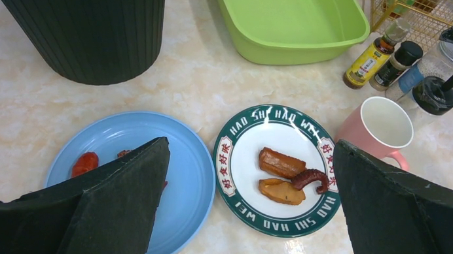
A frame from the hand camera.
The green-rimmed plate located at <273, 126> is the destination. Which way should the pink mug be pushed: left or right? left
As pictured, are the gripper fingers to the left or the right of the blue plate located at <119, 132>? right
